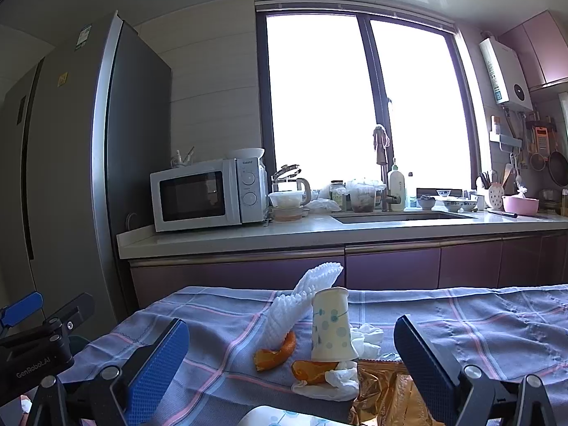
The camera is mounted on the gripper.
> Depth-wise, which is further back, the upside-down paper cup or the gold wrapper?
the upside-down paper cup
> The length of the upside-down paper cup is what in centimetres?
about 7.9 cm
